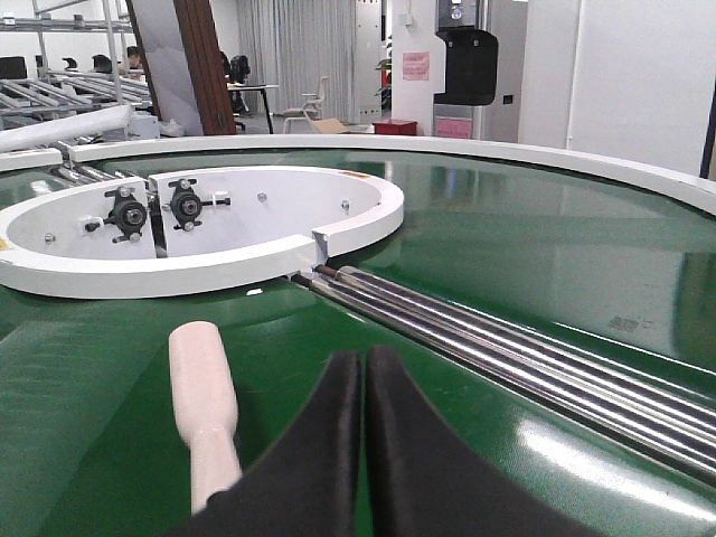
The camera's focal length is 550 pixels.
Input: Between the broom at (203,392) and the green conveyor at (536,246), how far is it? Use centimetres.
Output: 55.6 centimetres
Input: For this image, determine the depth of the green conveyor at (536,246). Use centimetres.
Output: 77.8 centimetres
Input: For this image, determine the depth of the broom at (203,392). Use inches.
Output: 14.0 inches
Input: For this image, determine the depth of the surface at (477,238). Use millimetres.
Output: 818 millimetres
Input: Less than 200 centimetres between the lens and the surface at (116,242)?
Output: yes
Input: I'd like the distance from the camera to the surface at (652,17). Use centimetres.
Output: 303.9 centimetres
